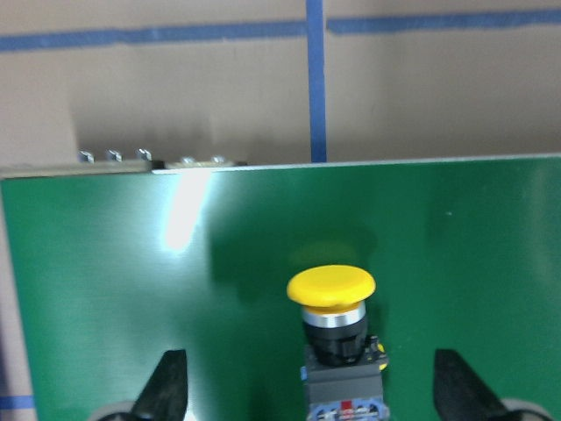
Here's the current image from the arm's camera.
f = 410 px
The z-distance from the camera to the spot at pixel (461,196) is 0.195 m.
Relative to the camera, the spot at pixel (487,213) sits at a depth of 0.196 m.
Relative to the camera, the spot at pixel (546,72) sits at a depth of 0.254 m.
Along the viewing axis, the spot at pixel (519,57) lies beyond the spot at pixel (320,329) by 0.074 m.
The spot at pixel (110,300) sits 0.204 m from the camera.
The distance from the spot at pixel (110,300) to the spot at pixel (487,213) is 0.190 m.
In the real scene, the spot at pixel (546,72) and the spot at pixel (320,329) are separated by 0.217 m, point to point.
The spot at pixel (332,151) is at a depth of 0.261 m.
